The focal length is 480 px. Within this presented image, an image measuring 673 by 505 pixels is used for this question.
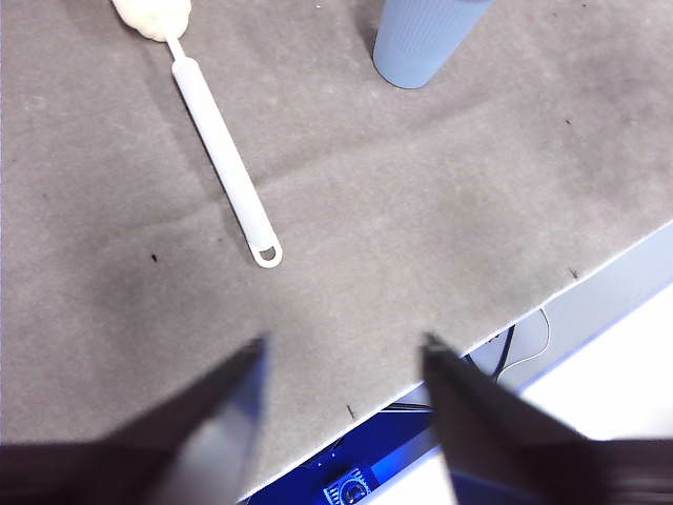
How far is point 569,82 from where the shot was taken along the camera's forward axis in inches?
19.01

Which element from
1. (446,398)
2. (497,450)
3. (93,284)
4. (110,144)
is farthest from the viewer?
(110,144)

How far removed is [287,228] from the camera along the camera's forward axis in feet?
1.115

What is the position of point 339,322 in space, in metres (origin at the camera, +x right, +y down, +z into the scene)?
(-0.004, 0.047, 0.322)

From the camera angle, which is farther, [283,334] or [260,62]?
[260,62]

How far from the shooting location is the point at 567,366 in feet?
1.185

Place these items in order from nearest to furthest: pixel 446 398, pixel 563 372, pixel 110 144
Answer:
pixel 446 398
pixel 110 144
pixel 563 372

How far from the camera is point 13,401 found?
0.257 metres

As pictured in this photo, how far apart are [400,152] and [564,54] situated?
0.801 feet

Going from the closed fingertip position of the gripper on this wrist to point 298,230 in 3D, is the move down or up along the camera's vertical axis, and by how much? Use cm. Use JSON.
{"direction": "up", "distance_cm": 4.3}

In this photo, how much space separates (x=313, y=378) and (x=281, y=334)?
0.035m

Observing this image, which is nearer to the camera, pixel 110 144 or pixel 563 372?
pixel 110 144

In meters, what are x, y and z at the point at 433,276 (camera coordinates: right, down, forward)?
(0.067, 0.017, 0.356)

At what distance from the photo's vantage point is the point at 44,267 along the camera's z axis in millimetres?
287

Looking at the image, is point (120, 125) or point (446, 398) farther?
point (120, 125)

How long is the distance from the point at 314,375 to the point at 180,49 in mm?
254

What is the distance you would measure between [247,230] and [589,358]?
0.275 metres

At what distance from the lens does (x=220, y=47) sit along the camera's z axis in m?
0.389

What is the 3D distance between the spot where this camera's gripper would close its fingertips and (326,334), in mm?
186

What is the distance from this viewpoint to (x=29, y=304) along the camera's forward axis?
0.278 metres

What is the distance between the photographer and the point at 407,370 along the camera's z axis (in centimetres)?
32.2

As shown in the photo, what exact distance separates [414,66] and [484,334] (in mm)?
216

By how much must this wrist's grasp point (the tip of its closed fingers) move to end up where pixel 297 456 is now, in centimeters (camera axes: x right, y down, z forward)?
(-2.8, 9.3, 15.1)

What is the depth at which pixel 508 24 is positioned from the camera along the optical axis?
495 millimetres

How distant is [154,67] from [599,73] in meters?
0.437

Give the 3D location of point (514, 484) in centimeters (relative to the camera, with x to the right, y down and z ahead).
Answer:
(2.8, 3.8, 7.8)

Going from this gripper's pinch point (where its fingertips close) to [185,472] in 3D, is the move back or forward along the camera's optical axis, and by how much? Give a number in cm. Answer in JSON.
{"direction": "back", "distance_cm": 5.2}
